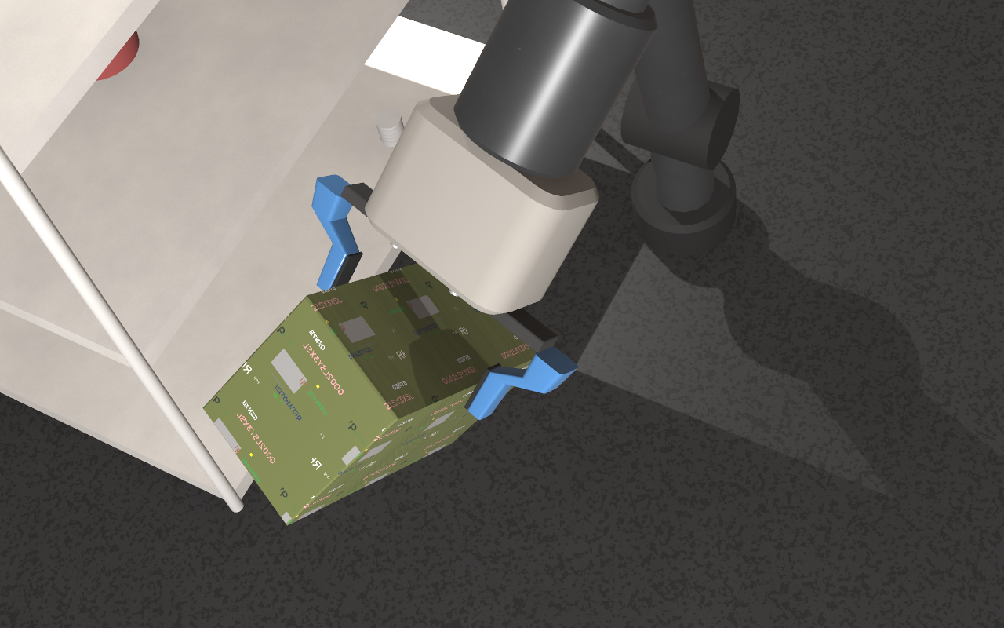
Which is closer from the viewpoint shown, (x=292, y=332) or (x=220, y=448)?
(x=292, y=332)

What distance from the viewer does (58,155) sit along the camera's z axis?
883mm

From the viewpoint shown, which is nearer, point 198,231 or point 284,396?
point 284,396

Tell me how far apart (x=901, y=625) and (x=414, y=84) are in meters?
0.521

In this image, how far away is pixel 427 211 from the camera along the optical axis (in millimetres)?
613

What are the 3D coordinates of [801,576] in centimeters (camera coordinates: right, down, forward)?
(18.0, 15.8, 89.4)

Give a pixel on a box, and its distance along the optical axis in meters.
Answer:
(358, 387), 0.596 meters

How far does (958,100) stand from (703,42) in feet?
0.622

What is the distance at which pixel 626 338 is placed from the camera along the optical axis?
39.08 inches

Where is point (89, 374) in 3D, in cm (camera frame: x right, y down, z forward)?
(-28.2, 4.1, 101.5)

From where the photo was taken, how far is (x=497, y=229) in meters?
0.598

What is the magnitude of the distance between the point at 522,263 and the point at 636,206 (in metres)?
0.418

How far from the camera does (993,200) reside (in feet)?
3.319

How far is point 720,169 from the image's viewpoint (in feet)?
3.316

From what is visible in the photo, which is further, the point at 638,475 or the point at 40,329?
the point at 40,329

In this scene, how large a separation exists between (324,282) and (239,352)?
35.3 centimetres

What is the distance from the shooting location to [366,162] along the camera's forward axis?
1079 millimetres

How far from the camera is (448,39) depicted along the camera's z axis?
1.129 metres
